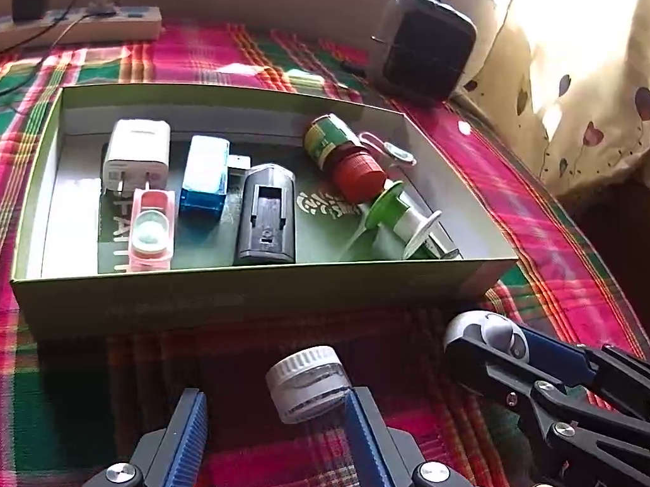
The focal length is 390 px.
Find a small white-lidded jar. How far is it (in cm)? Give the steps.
Pixel: (307, 382)
Opposite edges: (273, 401), (342, 366)
Apparent span = √((342 − 273)² + (401 − 366)²) = 77 px
True span ≈ 2.6 cm
Distance from the camera = focal length × true span ÷ apparent span = 390 × 2.6 ÷ 77 = 13.2 cm
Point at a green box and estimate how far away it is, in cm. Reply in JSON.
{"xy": [62, 292], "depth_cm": 10.9}
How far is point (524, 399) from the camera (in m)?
0.109
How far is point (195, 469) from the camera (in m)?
0.097
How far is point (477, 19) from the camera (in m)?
0.490
